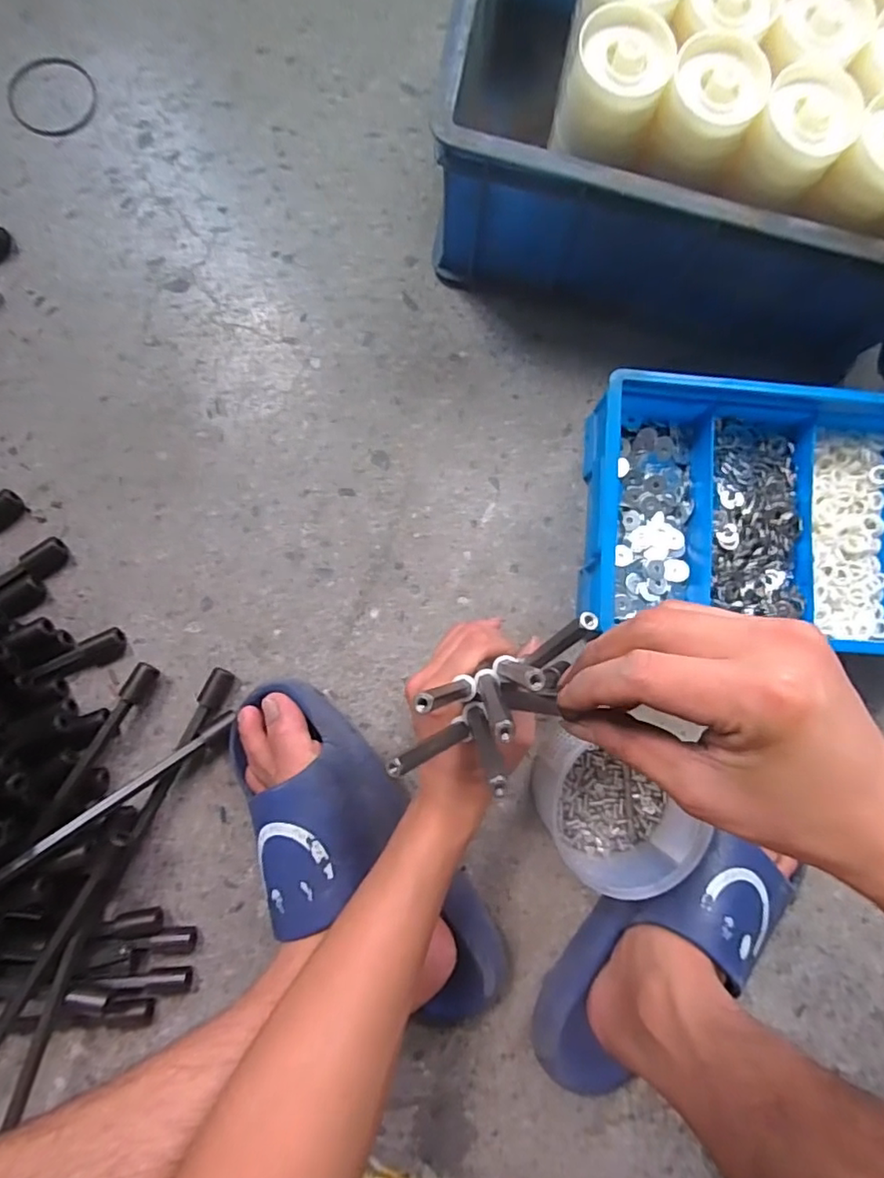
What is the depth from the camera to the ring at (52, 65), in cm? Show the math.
Opposite edges: (6, 97), (98, 97)
Real size parallel to the image plane ≈ 8.1 cm
Apparent size = 98 - 6 = 92 px
Focal length ≈ 580 px
Distance from the camera = focal length * real size / apparent size = 580 * 8.1 / 92 = 51.1 cm
